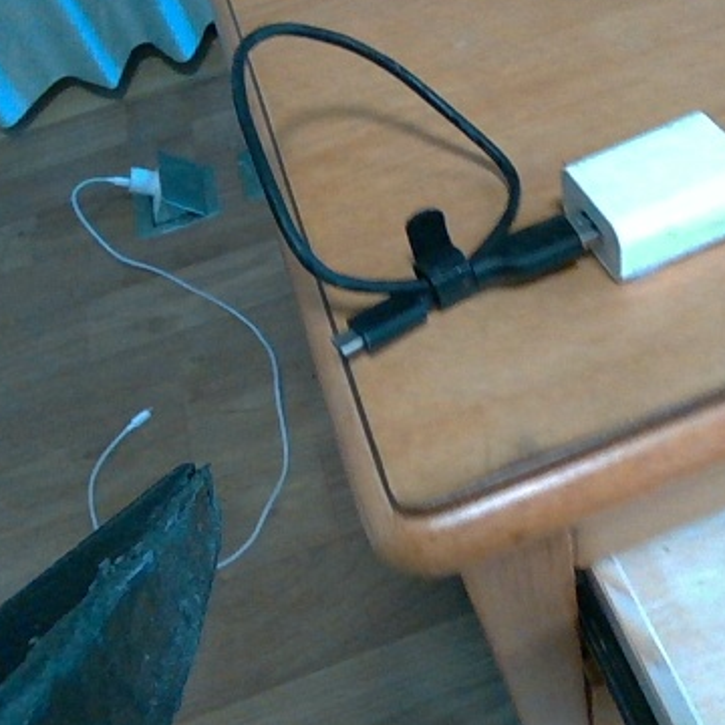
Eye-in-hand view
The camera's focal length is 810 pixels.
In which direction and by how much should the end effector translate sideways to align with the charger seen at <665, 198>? right by 5 centimetres
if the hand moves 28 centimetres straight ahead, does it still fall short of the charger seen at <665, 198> no
